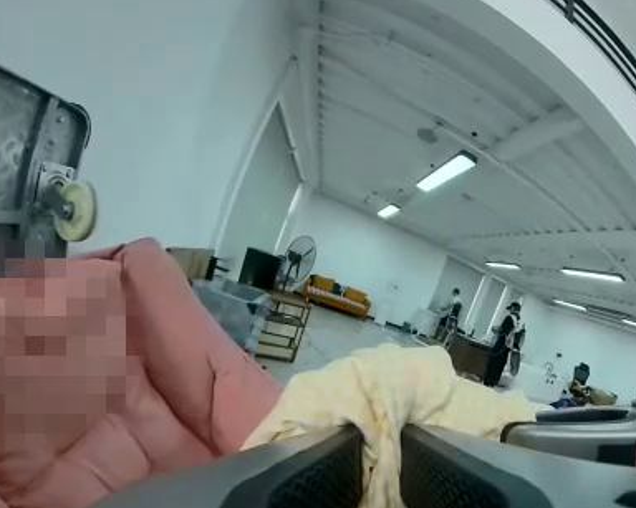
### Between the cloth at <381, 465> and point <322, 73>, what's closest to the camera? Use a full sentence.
Checking the cloth at <381, 465> against point <322, 73>, the one with less depth is the cloth at <381, 465>.

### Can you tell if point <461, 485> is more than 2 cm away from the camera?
yes

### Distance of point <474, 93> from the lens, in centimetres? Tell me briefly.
Looking through the camera, point <474, 93> is about 168.8 cm away.

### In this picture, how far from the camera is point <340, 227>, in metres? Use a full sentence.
From where the picture was taken, point <340, 227> is about 5.244 m away.

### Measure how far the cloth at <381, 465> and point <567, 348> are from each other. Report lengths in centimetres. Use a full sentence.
As the crow flies, the cloth at <381, 465> to point <567, 348> is 692.9 cm.

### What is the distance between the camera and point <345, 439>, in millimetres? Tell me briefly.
Looking through the camera, point <345, 439> is about 80 mm away.

